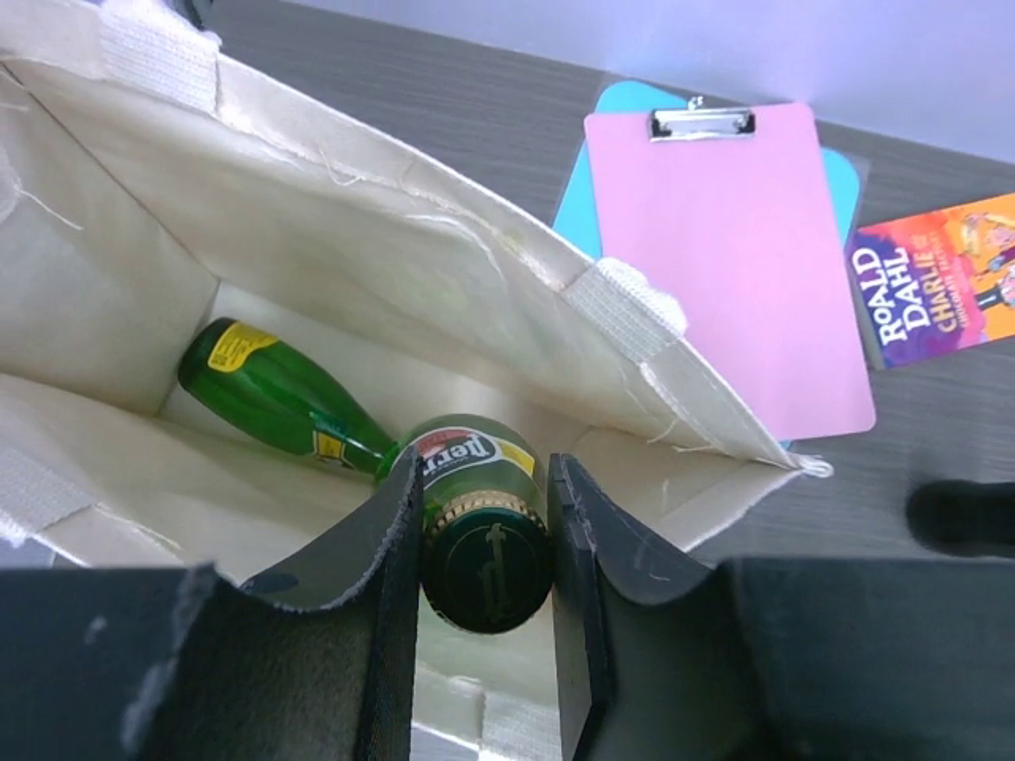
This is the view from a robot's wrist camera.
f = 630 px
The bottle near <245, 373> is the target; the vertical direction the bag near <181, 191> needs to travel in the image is down.
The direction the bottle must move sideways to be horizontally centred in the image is right.
